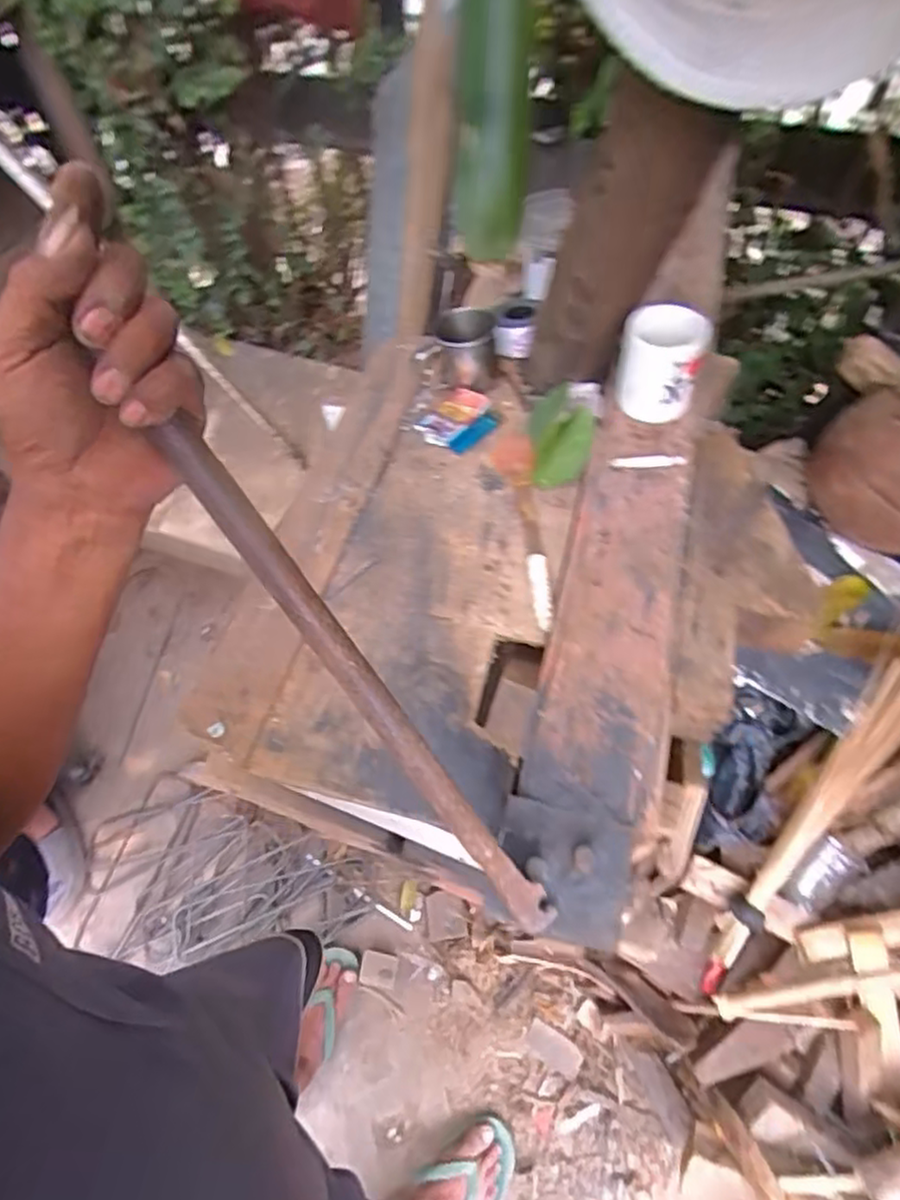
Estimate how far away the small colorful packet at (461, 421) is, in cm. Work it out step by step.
Edge pixels: (428, 444), (483, 394)
Real span ≈ 9.4 cm
Span in pixels = √((483 − 428)² + (444 − 394)²) = 74 px
Focal length ≈ 680 px
Depth = focal length × real span / span in pixels = 680 × 9.4 / 74 = 86.4 cm
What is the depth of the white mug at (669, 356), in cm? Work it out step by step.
Edge pixels: (663, 303), (663, 424)
Real span ≈ 13.6 cm
Span in pixels = 424 − 303 = 121 px
Depth = focal length × real span / span in pixels = 680 × 13.6 / 121 = 76.4 cm
